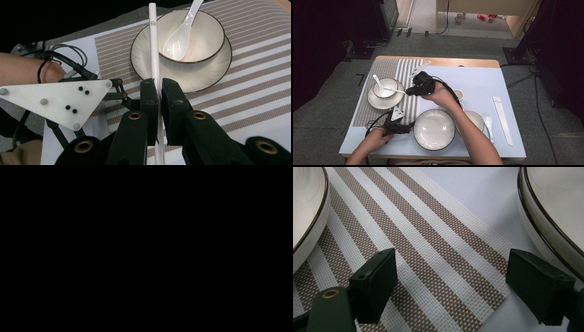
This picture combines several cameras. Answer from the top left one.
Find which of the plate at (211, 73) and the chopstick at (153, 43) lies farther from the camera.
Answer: The plate
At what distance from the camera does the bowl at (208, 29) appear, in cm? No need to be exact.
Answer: 26 cm
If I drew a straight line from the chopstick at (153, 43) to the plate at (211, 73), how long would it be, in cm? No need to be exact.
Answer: 18 cm
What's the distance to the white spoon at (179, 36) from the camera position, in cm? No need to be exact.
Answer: 28 cm
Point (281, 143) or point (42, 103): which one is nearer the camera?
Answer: Point (42, 103)
